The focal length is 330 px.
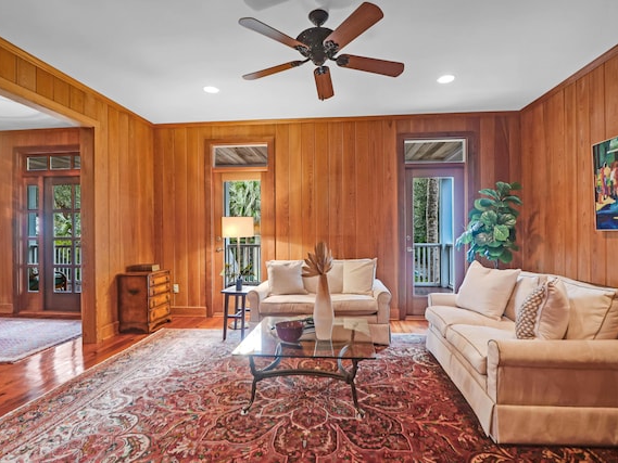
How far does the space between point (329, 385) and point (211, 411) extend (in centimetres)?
88

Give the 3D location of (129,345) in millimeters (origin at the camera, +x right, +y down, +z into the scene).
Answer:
(-1954, 1245, 3687)

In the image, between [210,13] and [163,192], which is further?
[163,192]

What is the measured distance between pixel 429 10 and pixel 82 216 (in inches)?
155

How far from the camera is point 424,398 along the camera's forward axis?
2403mm

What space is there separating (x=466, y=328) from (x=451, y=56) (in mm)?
2385

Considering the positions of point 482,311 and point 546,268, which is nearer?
point 482,311

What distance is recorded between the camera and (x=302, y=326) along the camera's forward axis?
245 cm

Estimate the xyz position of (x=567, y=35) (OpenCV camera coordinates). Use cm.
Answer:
(210, -160, 268)

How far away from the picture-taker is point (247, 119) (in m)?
4.77

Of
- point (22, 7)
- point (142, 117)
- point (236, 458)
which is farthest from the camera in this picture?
point (142, 117)

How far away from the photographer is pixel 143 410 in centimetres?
231

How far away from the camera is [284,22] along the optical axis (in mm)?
2549

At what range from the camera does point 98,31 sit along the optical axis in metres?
2.65

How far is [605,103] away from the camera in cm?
298

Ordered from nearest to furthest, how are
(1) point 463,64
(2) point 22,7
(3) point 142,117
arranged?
1. (2) point 22,7
2. (1) point 463,64
3. (3) point 142,117

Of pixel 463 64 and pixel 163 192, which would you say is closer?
pixel 463 64

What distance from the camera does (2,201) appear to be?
5248 mm

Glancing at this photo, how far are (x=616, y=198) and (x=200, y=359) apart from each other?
400 centimetres

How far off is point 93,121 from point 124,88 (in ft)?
1.72

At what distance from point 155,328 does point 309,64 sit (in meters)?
3.59

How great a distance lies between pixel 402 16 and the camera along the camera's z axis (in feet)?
8.05

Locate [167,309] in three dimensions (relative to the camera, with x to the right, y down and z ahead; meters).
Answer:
(-1.92, 1.07, 4.60)
